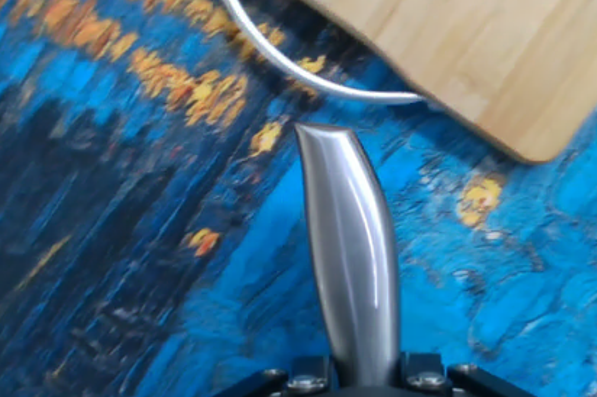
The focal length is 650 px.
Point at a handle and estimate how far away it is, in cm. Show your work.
Position in the image: (351, 228)
Endpoints: (312, 258), (394, 248)
Apparent span = √((394 − 312)² + (258 − 248)²) = 83 px
Physical span ≈ 2.1 cm
Depth = focal length × physical span ÷ apparent span = 650 × 2.1 ÷ 83 = 16.4 cm
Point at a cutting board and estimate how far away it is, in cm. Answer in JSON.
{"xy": [506, 15], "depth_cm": 27.4}
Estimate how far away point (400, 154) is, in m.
0.290
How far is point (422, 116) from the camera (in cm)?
29.0
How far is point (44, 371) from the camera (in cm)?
29.0
